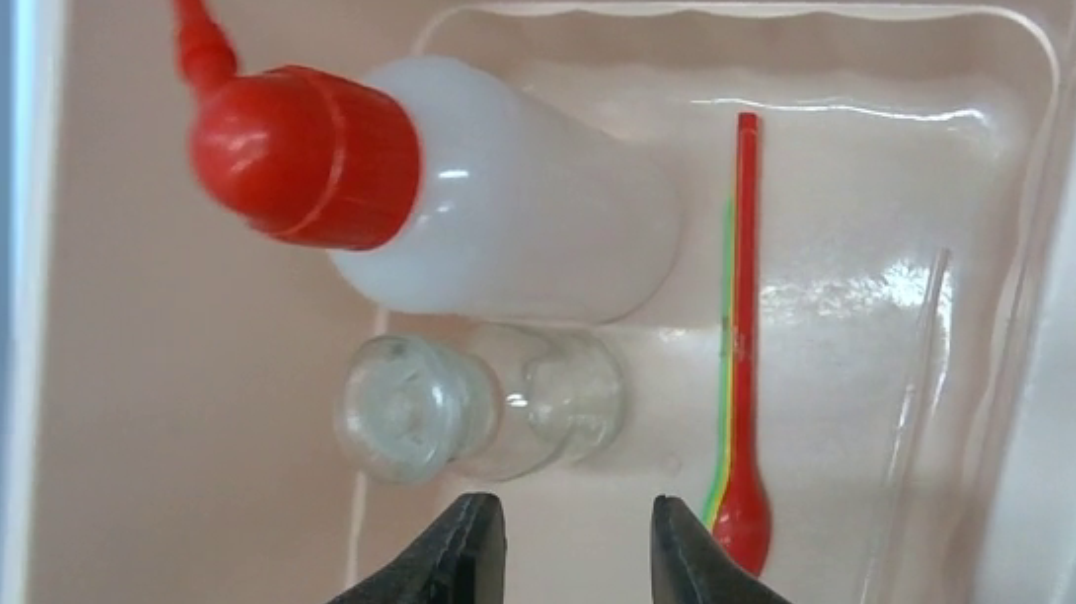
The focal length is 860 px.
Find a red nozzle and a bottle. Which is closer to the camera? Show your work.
Red nozzle: pixel (301, 145), depth ≈ 15.1 cm
Bottle: pixel (480, 210), depth ≈ 18.3 cm
Compare the depths: 15.1 < 18.3
Answer: red nozzle
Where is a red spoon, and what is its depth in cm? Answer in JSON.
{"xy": [743, 526], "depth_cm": 25.7}
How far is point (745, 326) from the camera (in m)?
0.261
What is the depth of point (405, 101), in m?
0.177
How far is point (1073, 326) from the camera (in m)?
0.097
